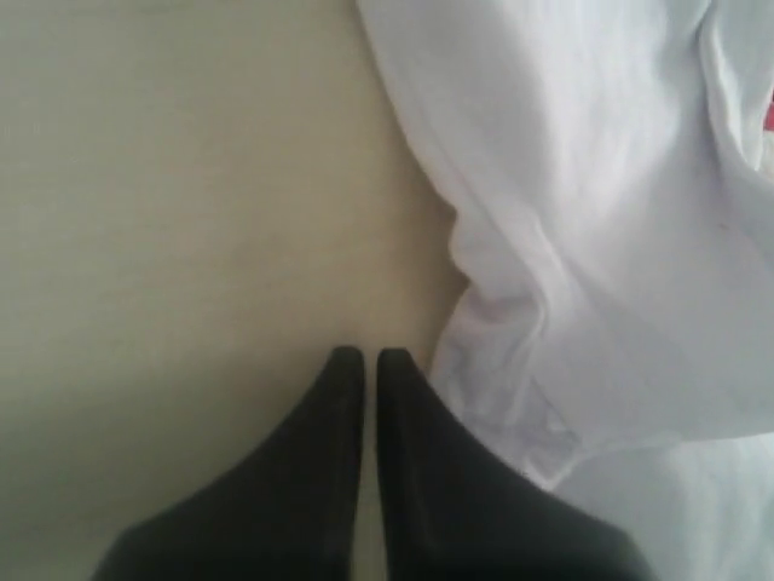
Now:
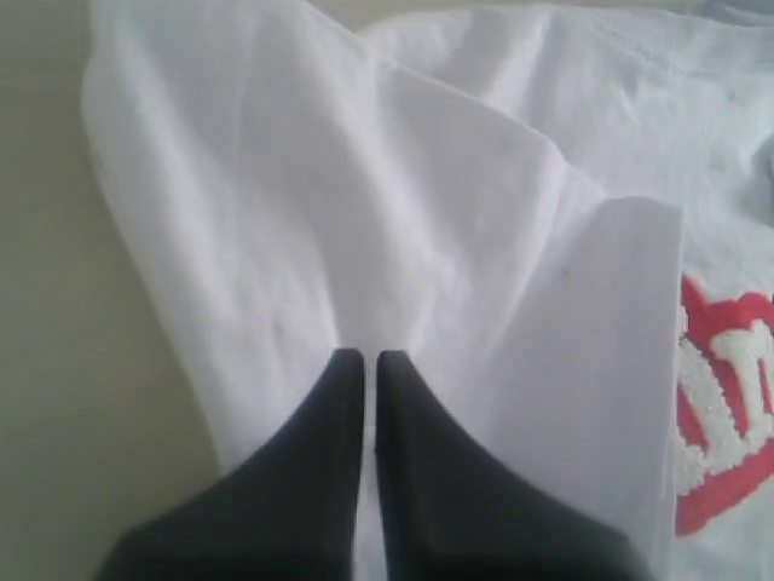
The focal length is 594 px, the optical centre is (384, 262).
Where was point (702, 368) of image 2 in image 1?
out of view
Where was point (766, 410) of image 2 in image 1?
out of view
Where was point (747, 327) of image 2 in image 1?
out of view
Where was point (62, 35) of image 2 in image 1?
out of view
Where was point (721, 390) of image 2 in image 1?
out of view
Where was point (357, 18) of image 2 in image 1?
out of view
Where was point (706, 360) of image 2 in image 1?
out of view
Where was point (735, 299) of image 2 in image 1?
out of view
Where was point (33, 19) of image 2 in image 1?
out of view
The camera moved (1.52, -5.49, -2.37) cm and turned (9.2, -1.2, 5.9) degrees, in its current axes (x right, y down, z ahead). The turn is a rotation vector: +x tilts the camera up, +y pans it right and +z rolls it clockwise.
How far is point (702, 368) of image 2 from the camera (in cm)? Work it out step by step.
In image 1: out of view, so can't triangulate
Depth by eye ≈ 21.8 cm
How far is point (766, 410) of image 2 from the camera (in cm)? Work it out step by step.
In image 1: out of view, so can't triangulate
Depth by eye ≈ 22.6 cm
